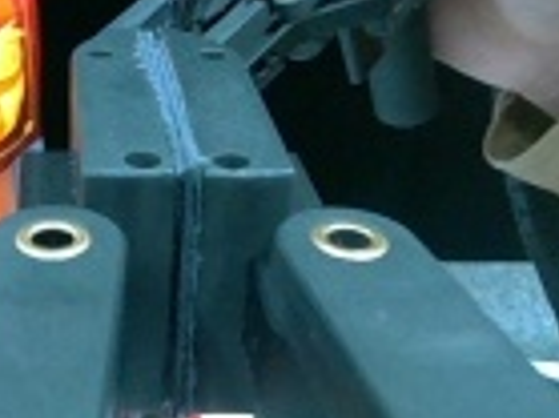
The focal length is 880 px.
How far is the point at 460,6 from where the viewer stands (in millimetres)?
319

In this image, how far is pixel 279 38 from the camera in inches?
9.49

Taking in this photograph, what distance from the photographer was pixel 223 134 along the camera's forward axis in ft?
0.308

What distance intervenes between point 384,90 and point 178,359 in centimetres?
26.1

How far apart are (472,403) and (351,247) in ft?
0.083

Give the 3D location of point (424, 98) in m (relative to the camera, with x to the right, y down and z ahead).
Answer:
(0.053, -0.042, 0.348)

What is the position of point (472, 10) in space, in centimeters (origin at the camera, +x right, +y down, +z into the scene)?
(6.5, -6.9, 31.9)

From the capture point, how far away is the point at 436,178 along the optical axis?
1.153 meters

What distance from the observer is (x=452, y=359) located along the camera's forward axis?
6.5 cm

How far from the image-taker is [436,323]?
70 mm

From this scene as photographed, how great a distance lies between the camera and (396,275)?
76mm

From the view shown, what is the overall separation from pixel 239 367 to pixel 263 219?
1.8 centimetres

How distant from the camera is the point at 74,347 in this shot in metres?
0.063

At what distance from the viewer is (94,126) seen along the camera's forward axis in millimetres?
95

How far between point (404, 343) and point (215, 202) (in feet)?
0.088

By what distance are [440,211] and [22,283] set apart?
3.717ft

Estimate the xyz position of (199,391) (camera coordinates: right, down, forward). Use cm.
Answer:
(-0.9, 2.0, 9.7)
